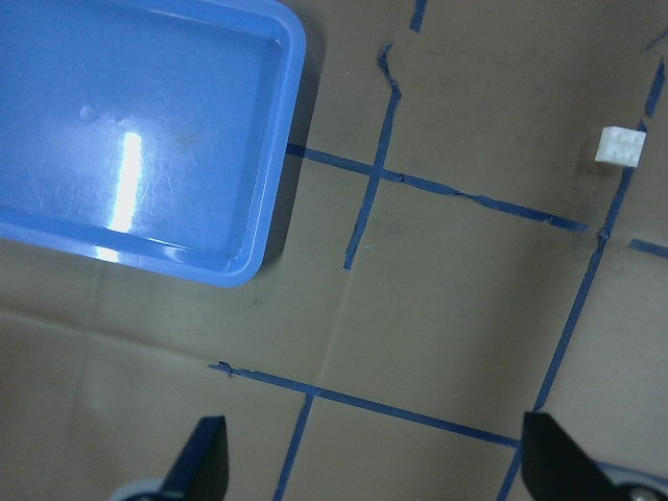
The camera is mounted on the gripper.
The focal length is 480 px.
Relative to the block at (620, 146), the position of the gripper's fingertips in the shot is lower.
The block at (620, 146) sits 41.2 centimeters from the gripper's fingertips.
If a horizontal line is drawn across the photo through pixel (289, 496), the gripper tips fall above it.
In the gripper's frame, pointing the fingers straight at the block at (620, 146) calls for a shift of 25.2 centimeters right and 12.8 centimeters up.
